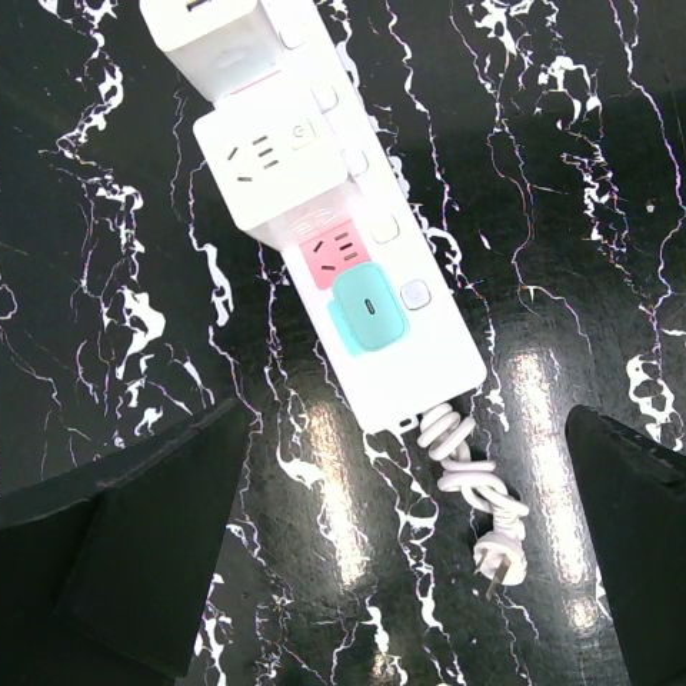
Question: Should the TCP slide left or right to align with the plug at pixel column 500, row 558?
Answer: Right.

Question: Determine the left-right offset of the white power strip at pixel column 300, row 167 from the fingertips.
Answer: Left by 2.0 in.

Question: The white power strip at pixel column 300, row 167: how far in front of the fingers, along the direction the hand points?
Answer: 5.8 in.

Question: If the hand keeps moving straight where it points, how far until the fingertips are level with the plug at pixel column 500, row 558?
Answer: 1.3 in.

